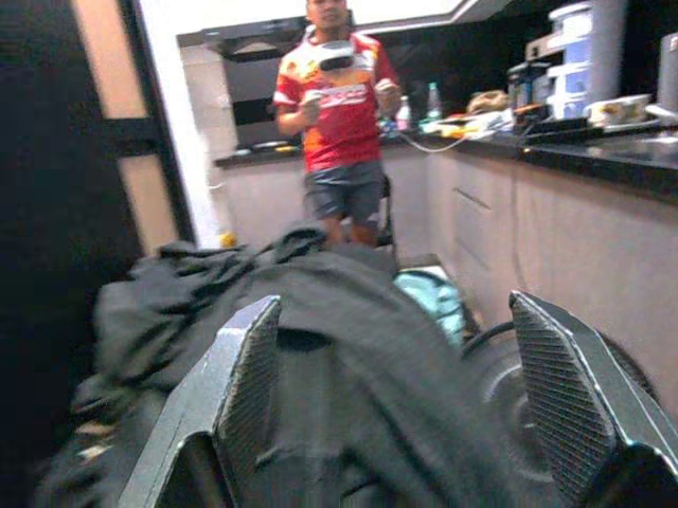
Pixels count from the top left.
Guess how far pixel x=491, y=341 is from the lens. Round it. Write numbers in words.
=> seventy centimetres
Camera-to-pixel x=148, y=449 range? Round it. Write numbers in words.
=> seven centimetres
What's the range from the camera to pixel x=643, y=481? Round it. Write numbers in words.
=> seven centimetres
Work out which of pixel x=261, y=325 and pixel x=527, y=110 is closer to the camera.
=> pixel x=261, y=325
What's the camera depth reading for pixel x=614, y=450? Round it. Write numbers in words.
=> seven centimetres
